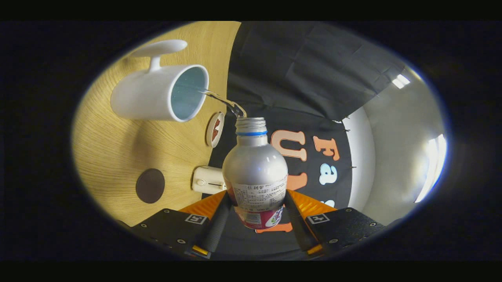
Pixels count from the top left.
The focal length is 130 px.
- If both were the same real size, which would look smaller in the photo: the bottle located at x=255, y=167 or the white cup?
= the bottle
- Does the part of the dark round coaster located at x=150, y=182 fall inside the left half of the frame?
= yes
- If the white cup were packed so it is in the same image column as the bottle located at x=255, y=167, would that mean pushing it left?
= no
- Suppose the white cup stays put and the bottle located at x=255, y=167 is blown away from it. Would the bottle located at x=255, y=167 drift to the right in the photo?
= yes
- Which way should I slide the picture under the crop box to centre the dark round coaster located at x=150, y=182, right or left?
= right
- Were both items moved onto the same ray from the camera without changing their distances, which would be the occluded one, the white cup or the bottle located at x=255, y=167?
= the bottle
